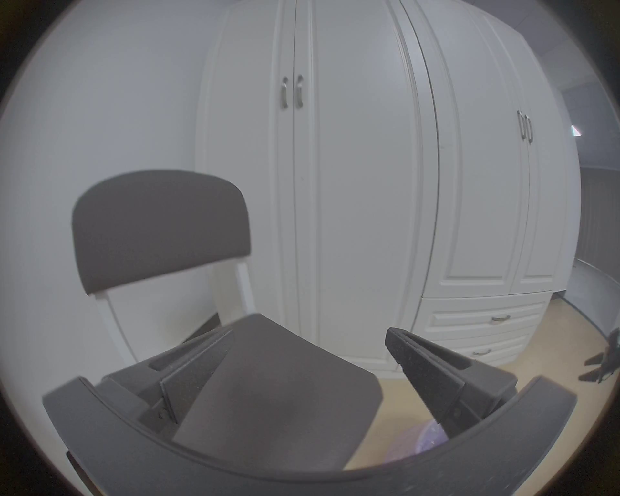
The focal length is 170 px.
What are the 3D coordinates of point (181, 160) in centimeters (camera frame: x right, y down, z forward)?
(-58.9, -40.5, 59.9)

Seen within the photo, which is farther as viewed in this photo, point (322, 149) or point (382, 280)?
point (382, 280)

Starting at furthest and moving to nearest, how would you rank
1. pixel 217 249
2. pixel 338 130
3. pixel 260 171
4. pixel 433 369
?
pixel 260 171, pixel 338 130, pixel 217 249, pixel 433 369

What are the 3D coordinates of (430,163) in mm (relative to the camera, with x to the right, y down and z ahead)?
(317, -221, 349)

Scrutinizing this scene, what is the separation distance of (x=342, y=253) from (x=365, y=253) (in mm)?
63

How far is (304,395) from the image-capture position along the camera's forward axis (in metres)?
0.21

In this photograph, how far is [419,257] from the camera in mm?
422

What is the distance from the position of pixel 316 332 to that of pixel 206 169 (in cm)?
70.7

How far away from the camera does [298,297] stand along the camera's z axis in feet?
1.80

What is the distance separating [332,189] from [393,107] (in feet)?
0.94

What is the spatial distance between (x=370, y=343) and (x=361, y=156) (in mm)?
603

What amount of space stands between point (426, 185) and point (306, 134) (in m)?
0.35

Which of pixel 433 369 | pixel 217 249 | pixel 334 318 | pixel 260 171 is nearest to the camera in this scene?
pixel 433 369

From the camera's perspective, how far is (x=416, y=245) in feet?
1.36

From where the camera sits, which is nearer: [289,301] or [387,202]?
[387,202]

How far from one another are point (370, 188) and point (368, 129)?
15.7cm

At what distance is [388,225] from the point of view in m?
0.42

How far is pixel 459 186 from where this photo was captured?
34.3 centimetres

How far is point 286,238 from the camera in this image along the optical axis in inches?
19.59

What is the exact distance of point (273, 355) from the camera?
0.969 feet

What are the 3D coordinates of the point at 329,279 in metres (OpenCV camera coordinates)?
(0.062, 0.094, 0.503)

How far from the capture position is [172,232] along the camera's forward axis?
262mm

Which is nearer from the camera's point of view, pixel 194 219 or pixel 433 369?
pixel 433 369
